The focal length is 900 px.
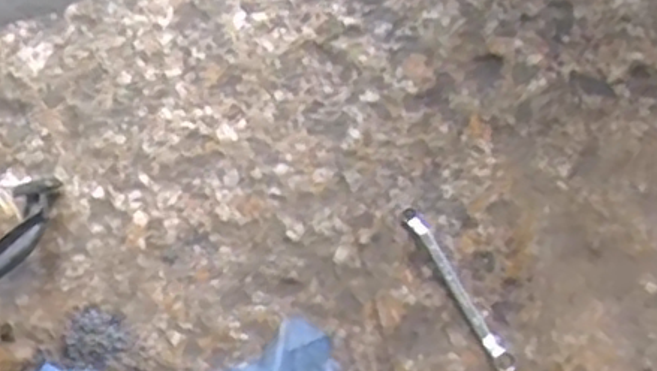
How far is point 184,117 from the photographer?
705 mm

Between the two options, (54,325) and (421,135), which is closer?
(54,325)

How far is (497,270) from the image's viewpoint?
2.218 ft

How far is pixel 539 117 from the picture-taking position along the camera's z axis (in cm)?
73.4

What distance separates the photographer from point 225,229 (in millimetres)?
669

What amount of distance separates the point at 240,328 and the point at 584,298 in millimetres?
251

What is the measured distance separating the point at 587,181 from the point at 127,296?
36.0cm

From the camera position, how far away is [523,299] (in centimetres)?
66.9

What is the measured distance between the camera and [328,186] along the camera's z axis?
69.5cm

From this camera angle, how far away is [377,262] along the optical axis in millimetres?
669

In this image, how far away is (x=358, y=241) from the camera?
67.4 centimetres

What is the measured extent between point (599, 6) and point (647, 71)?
70 mm

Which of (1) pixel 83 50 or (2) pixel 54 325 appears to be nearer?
(2) pixel 54 325

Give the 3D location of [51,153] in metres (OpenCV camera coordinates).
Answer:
(-0.212, -0.025, 0.678)

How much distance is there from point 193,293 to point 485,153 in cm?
25.3

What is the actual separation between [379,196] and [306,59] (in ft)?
0.440

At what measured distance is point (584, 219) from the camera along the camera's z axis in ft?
2.302

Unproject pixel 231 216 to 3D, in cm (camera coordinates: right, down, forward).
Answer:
(-7.3, 2.3, 67.4)

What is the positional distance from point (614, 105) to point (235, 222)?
0.321 meters

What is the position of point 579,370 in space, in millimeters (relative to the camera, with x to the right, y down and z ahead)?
(176, 130, 650)
